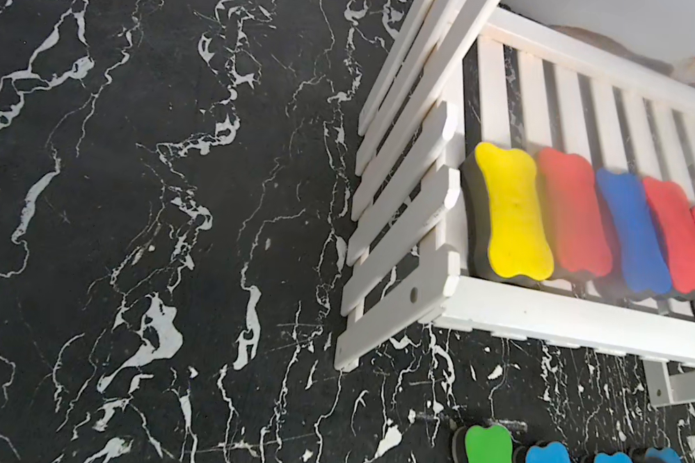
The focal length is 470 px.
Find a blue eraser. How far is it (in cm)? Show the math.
Position in the image: (643, 267)
Edge pixels: (632, 174), (637, 297)
Size in the image = √((637 - 632)² + (297 - 174)²) = 123 px
Real size ≈ 7.2 cm
Depth = focal length · real size / size in the image = 470 · 7.2 / 123 = 27.5 cm
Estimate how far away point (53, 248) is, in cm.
28.6
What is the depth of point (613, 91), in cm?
34.4
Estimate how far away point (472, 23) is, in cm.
21.3
